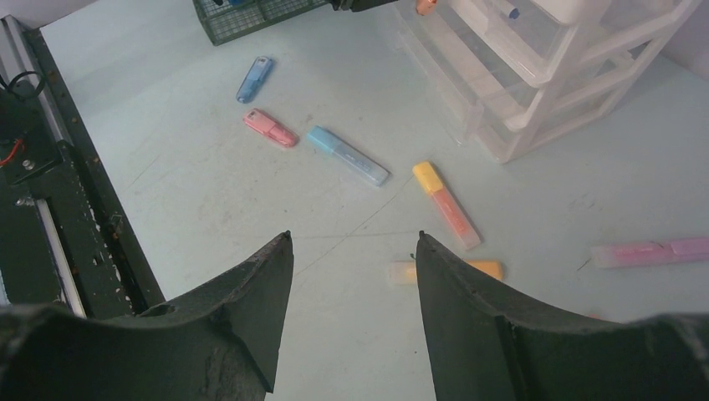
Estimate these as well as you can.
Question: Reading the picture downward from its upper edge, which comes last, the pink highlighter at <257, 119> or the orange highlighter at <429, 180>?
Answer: the orange highlighter

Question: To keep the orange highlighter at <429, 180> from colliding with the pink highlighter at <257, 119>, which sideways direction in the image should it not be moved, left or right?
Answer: left

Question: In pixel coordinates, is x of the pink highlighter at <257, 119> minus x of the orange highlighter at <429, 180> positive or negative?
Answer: negative

